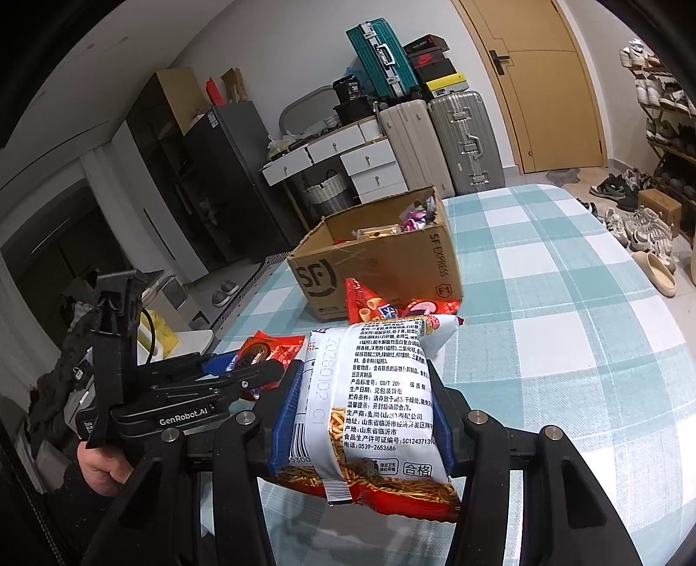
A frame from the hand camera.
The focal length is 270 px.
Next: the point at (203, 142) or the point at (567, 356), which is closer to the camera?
point at (567, 356)

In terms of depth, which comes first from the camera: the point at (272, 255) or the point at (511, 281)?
point at (511, 281)

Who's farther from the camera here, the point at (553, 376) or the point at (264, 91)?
point at (264, 91)

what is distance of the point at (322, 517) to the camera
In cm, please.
16.4

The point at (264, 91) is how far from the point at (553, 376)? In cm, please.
264.9

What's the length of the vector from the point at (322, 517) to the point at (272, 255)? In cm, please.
236.3

